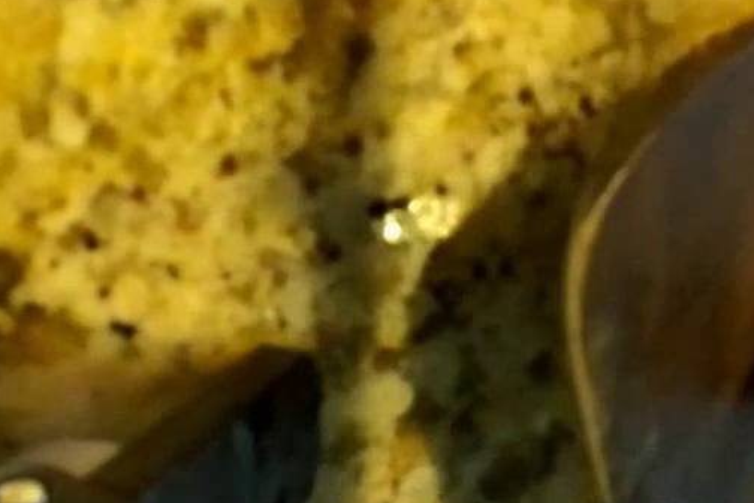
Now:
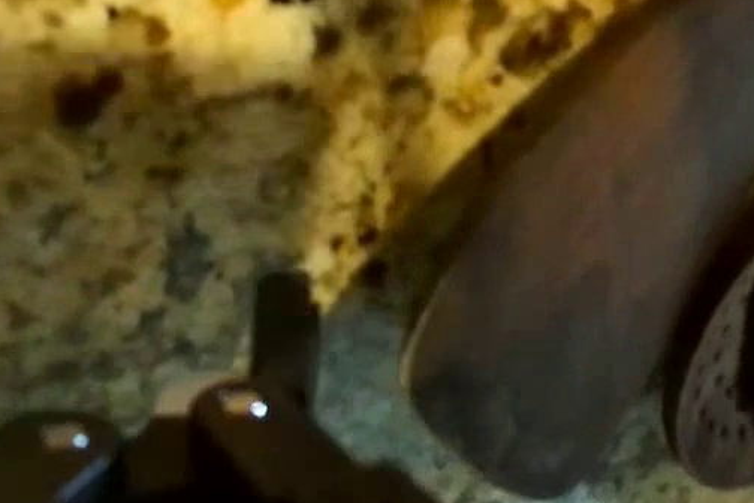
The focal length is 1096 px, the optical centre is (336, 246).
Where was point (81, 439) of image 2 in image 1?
on the gripper
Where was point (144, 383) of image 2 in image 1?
out of view
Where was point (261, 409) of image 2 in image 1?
on the gripper
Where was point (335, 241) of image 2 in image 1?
out of view
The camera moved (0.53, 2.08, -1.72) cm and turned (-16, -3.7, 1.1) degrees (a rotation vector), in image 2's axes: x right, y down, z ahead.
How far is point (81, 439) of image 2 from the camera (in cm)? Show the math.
Match in image 1: it moves with the camera, so can't triangulate
Depth by eye ≈ 11.5 cm
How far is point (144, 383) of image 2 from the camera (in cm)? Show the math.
Match in image 1: out of view, so can't triangulate
Depth by eye ≈ 19.3 cm
